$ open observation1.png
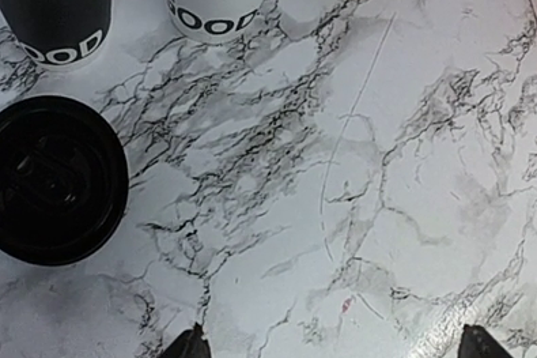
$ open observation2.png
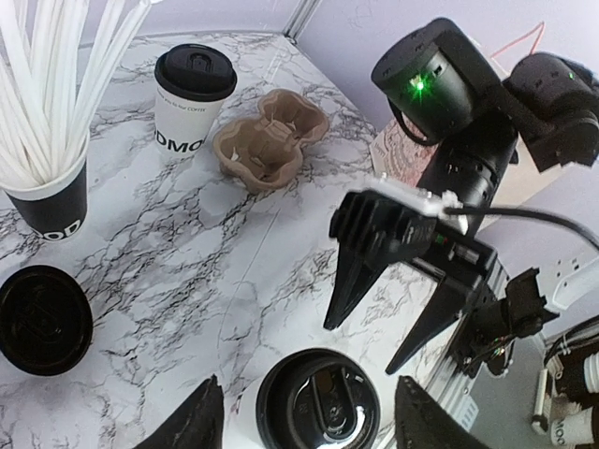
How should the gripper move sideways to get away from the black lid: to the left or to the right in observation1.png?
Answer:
right
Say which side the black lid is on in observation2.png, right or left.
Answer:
left
